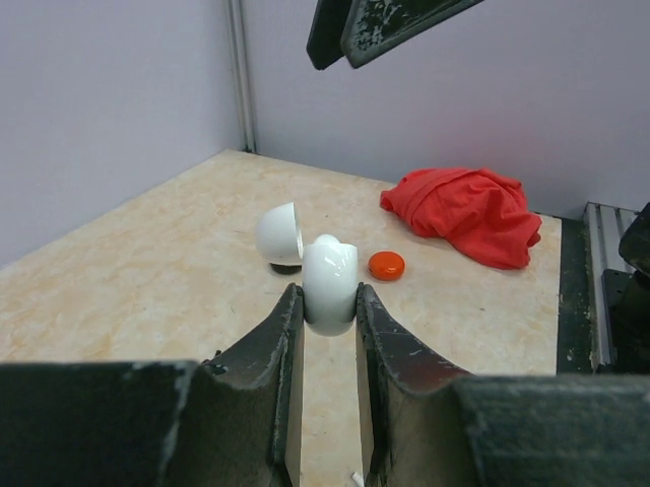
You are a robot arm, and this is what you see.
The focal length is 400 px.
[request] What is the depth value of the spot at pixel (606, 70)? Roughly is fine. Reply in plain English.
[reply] Estimated at 59 centimetres.
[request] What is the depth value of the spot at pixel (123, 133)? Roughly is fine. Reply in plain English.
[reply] Estimated at 67 centimetres.
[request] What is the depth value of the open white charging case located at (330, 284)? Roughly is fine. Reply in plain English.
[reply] Estimated at 13 centimetres.
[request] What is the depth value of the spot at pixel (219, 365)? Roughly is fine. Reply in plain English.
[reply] Estimated at 8 centimetres.
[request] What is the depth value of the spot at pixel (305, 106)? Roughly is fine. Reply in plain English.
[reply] Estimated at 86 centimetres.
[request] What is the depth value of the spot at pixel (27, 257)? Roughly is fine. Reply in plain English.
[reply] Estimated at 57 centimetres.
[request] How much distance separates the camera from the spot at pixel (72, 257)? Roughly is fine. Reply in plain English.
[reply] 57 centimetres or so.
